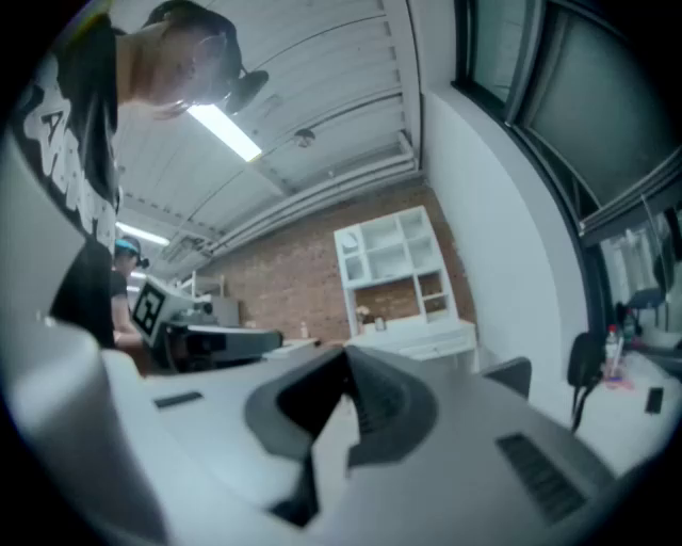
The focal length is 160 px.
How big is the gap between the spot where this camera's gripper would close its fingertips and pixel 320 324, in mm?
1989

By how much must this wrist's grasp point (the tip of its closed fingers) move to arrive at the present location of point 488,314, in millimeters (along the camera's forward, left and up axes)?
(1007, -1293, -348)

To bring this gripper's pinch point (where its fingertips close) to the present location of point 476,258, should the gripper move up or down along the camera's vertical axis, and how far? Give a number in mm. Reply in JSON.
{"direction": "up", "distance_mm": 146}

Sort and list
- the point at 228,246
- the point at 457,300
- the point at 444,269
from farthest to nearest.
the point at 228,246, the point at 457,300, the point at 444,269

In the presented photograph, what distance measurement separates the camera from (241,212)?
96.45 inches

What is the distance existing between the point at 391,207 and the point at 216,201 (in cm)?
261.9

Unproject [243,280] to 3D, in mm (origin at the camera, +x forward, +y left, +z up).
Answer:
(2624, 1817, -216)

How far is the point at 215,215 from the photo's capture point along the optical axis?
7.618 feet

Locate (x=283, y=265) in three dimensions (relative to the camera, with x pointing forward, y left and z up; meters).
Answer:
(2.336, 0.905, 0.061)

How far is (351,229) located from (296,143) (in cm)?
101.7

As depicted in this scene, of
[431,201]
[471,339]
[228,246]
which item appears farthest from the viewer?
[228,246]

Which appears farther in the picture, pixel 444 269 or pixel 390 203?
pixel 390 203

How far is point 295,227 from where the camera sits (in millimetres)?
2384

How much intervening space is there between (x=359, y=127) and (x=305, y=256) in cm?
178.1

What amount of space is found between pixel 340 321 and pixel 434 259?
49.95 inches

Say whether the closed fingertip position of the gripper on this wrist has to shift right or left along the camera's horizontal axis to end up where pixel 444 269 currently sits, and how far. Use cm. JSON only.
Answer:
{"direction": "right", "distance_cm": 92.3}

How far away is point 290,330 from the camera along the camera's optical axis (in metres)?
2.100

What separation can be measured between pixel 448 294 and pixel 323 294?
1.408m

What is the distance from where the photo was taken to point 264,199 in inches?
90.94

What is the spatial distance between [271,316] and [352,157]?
254.9cm

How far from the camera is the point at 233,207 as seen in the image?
2274 mm

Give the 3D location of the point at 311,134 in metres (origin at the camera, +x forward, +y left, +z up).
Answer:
(1.191, 0.292, 1.217)

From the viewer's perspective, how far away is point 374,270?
1785mm

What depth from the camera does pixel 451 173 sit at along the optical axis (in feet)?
3.880

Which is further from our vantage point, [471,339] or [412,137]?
[412,137]

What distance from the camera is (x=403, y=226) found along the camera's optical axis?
5.663 ft

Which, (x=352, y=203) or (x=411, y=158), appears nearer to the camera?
(x=411, y=158)
